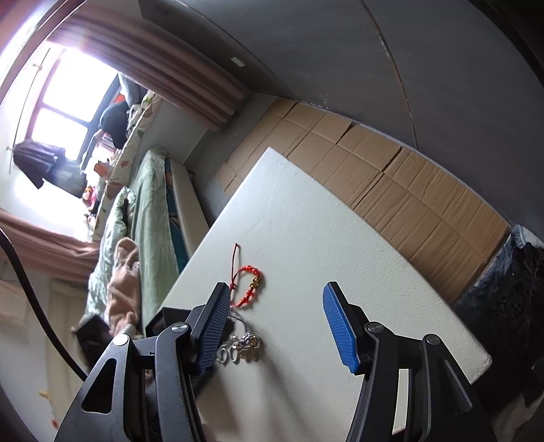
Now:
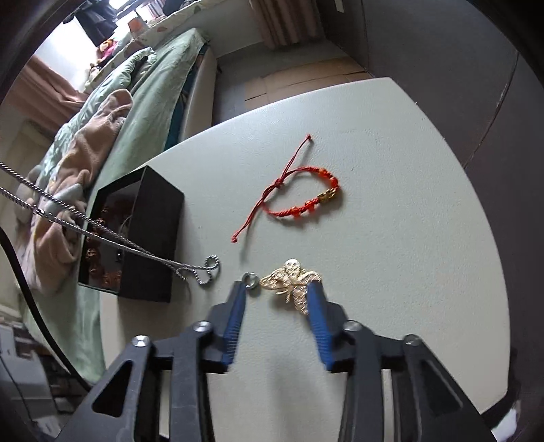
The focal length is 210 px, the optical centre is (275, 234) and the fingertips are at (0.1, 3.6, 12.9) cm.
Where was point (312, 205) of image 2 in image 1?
[251, 292]
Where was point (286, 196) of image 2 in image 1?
[239, 292]
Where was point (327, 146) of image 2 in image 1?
[247, 245]
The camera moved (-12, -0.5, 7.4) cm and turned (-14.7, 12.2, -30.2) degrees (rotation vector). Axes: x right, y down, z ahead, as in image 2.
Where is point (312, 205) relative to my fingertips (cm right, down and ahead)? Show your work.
Same point in image 1: (251, 292)
Lens distortion: small
Without the rotation = (251, 292) rotated by (14.7, -12.2, 30.2) degrees = (194, 208)
Disparity in x = 194 − 312 = -118 px
Pixels from centre = 194 − 275 = -81 px
Depth = (focal length × move right − pixels from centre × move ahead) ÷ disparity = (210 × (-12) − (-81) × 7.4) ÷ (-118) = (-2520 − (-599.4)) ÷ (-118) = -1920.6 ÷ (-118) = 16.3 cm
Right of the camera = (x − centre x) × depth ÷ focal length = (312 − 275) × 16.3 ÷ 210 = 2.9 cm
Down from the camera = (y − centre y) × depth ÷ focal length = (205 − 234) × 16.3 ÷ 210 = -2.3 cm
From the fingertips = (right, down, depth) − fingertips = (2.9, -2.3, 16.3) − (0.1, 3.6, 12.9) = (2.8, -5.9, 3.4) cm
Between the fingers? no
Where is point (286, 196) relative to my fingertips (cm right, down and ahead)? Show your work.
Same point in image 1: (239, 292)
Lens distortion: small
Without the rotation = (239, 292) rotated by (14.7, -12.2, 30.2) degrees = (182, 202)
Disparity in x = 182 − 286 = -104 px
Pixels from centre = 182 − 275 = -93 px
Depth = (focal length × move right − pixels from centre × move ahead) ÷ disparity = (210 × (-12) − (-93) × 7.4) ÷ (-104) = (-2520 − (-688.2)) ÷ (-104) = -1831.8 ÷ (-104) = 17.6 cm
Right of the camera = (x − centre x) × depth ÷ focal length = (286 − 275) × 17.6 ÷ 210 = 0.9 cm
Down from the camera = (y − centre y) × depth ÷ focal length = (196 − 234) × 17.6 ÷ 210 = -3.2 cm
From the fingertips = (right, down, depth) − fingertips = (0.9, -3.2, 17.6) − (0.1, 3.6, 12.9) = (0.8, -6.8, 4.7) cm
Between the fingers? no
